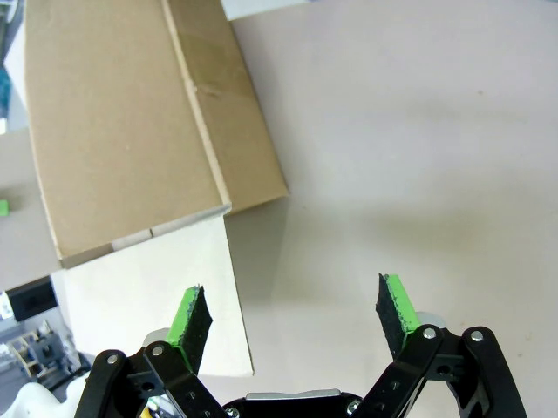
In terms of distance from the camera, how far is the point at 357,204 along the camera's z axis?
28.9 centimetres

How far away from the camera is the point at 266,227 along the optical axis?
1.108 feet

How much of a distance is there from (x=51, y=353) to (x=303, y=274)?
12.840 feet

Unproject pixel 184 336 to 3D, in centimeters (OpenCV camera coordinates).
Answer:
(-3.6, 4.6, 10.9)

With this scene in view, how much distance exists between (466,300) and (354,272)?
0.114 meters

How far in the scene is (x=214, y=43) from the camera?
0.878ft

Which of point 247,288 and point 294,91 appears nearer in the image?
point 294,91

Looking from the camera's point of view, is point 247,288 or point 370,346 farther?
point 247,288

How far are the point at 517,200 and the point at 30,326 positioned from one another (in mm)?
4697

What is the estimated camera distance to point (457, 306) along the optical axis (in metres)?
0.259

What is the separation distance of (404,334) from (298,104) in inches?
9.69

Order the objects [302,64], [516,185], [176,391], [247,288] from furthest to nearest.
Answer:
[247,288] → [302,64] → [516,185] → [176,391]

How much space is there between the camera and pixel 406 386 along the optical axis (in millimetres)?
74

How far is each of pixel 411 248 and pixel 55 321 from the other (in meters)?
3.760

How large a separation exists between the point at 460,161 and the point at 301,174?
0.150 meters

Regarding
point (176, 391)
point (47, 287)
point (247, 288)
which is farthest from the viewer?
point (47, 287)

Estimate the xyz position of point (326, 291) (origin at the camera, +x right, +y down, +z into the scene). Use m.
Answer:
(0.047, 0.081, 0.321)

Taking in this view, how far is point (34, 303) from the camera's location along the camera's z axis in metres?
1.744

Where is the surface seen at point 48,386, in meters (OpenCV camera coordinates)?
(-2.442, 1.820, 2.339)

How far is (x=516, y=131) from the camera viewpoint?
20.8 cm

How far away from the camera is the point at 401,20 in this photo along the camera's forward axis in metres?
0.233

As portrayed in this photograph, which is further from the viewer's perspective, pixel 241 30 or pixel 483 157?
pixel 241 30

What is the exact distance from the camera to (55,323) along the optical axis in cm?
274.6
